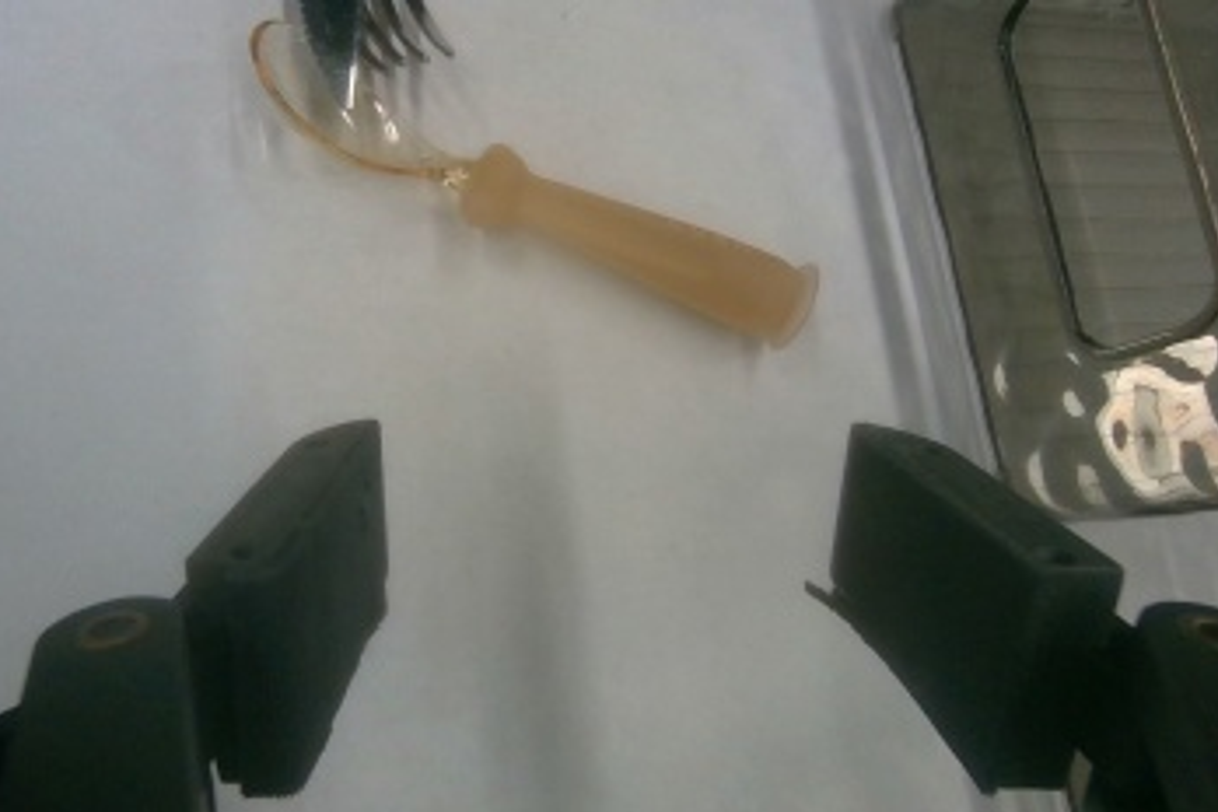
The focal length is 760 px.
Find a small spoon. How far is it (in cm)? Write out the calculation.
Pixel: (729, 281)
Edges: (257, 65), (802, 321)
Apparent size = sqrt((802 - 257)**2 + (321 - 65)**2) = 602 px
True size ~ 13.5 cm
Depth = focal length * true size / apparent size = 760 * 13.5 / 602 = 17.0 cm
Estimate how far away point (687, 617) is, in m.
0.165
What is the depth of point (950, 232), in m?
0.196
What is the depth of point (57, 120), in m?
0.155
